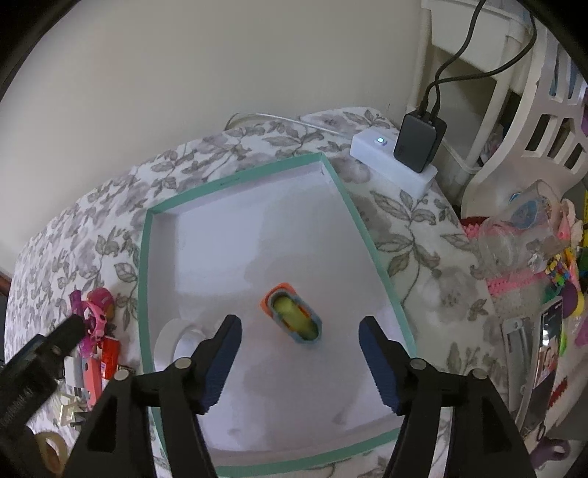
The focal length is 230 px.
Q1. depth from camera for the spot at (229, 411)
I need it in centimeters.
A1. It's about 16.1 cm away.

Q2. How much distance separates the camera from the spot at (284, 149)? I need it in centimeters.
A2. I'd estimate 29.9 cm.

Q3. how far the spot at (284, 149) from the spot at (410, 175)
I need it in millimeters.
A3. Estimated: 177 mm.

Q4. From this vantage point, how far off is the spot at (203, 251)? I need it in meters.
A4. Around 0.234 m.

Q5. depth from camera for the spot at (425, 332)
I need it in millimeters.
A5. Depth: 180 mm.

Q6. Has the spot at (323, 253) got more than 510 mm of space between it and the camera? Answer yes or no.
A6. no

